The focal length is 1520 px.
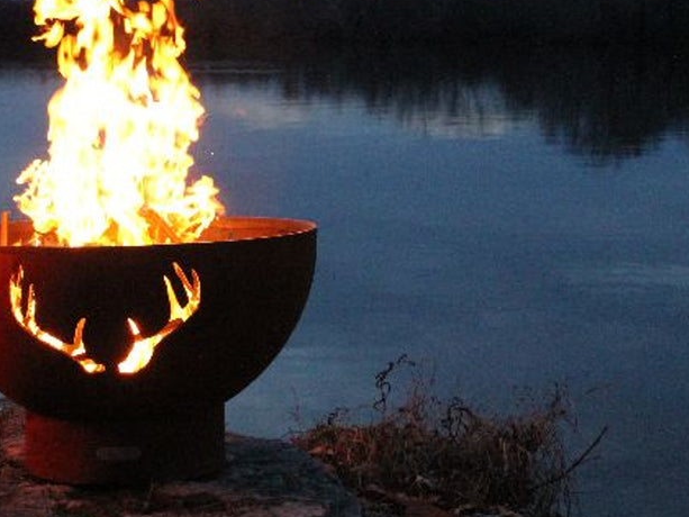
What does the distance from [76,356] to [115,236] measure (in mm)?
599

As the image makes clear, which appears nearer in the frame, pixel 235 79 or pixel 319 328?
pixel 319 328

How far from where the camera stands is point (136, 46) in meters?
5.60

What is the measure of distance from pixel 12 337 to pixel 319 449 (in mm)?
2142

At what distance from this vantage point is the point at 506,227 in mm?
15732

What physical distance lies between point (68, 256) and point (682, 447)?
3.92m

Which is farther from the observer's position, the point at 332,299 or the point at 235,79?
the point at 235,79

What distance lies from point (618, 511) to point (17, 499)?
2783 mm

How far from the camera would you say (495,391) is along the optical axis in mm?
8431

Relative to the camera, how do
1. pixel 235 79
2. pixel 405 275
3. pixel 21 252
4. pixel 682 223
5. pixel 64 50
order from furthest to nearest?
pixel 235 79 → pixel 682 223 → pixel 405 275 → pixel 64 50 → pixel 21 252

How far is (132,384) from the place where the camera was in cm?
495

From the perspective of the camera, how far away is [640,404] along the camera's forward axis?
833cm

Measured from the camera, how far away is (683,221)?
16.0m

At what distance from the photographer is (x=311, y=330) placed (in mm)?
10047

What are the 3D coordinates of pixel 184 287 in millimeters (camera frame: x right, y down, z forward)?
(-501, 90, 4779)

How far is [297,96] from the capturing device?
137ft

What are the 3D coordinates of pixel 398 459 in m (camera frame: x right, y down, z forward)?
(0.23, 0.85, 6.52)

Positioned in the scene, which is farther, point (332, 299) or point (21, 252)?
point (332, 299)

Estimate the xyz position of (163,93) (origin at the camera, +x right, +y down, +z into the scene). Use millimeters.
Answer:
(-666, -606, 5583)

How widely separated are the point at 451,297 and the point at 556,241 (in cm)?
363

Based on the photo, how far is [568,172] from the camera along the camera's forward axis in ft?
69.9

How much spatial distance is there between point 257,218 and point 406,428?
1265 millimetres

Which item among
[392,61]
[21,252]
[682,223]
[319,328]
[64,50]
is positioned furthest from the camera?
[392,61]
